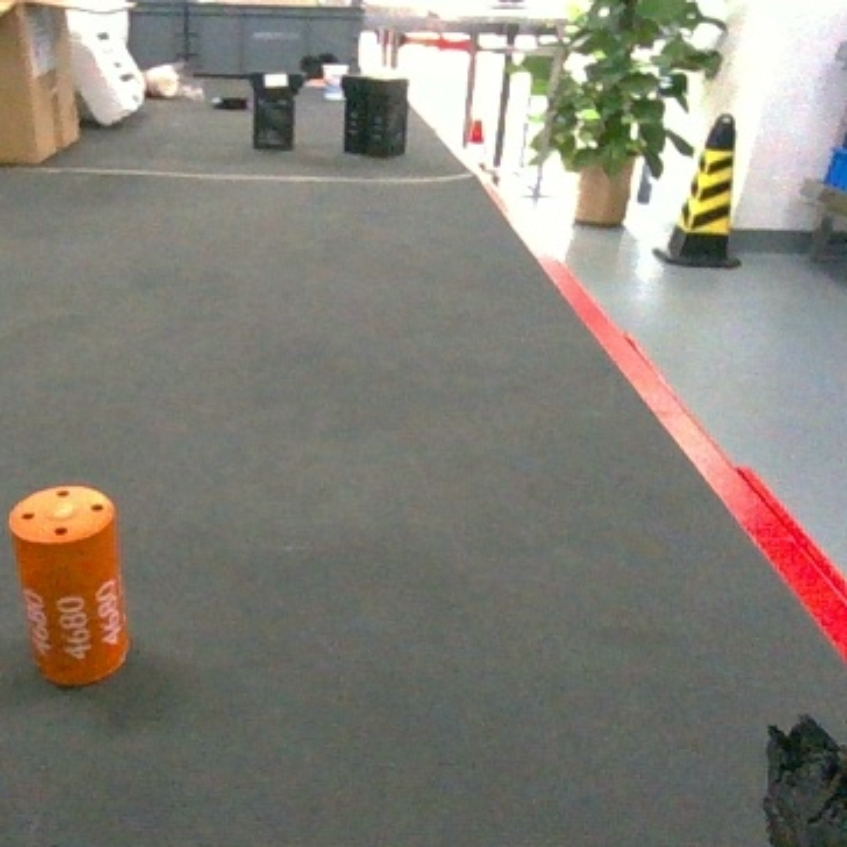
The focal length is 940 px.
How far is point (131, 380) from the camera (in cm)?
73.7
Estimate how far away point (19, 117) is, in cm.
149.7
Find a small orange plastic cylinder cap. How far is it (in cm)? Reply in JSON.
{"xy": [61, 527], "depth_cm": 38.8}
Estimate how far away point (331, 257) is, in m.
1.07
